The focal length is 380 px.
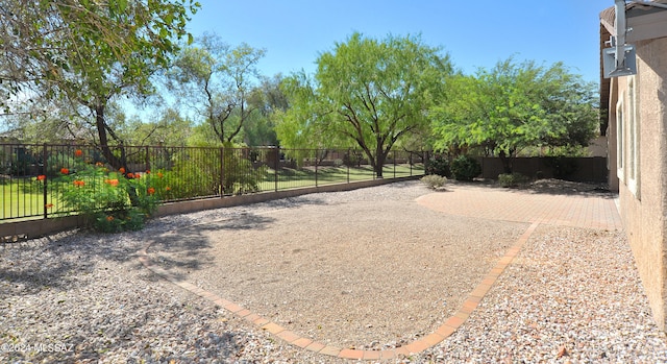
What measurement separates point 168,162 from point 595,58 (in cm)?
1279

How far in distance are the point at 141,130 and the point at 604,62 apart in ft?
54.5

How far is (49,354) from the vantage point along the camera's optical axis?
3119mm

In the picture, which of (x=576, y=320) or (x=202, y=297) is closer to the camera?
(x=576, y=320)

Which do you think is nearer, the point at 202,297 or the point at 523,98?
the point at 202,297

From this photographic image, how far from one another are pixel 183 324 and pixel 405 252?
3.84 m

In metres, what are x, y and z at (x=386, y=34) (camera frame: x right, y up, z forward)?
(3.09, 8.63, 22.42)

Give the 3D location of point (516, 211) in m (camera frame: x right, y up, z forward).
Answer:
(5.40, -0.86, 11.26)

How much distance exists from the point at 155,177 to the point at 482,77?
15173mm

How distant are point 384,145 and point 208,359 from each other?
923 inches

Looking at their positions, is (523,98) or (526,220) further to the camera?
(523,98)

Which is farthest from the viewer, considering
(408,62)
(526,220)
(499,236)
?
(408,62)

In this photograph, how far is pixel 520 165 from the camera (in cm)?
2269

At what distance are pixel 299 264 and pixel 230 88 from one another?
19014 mm

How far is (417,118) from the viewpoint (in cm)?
2219

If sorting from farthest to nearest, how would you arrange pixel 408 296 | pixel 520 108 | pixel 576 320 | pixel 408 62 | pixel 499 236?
1. pixel 408 62
2. pixel 520 108
3. pixel 499 236
4. pixel 408 296
5. pixel 576 320

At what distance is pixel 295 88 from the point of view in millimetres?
22625

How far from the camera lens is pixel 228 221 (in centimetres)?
986

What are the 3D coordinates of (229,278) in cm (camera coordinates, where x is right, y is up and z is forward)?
(-141, -132, 519)

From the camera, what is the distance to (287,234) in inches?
320

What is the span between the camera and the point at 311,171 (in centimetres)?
2008

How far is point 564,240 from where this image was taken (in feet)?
23.6

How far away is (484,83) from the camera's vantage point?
59.2ft
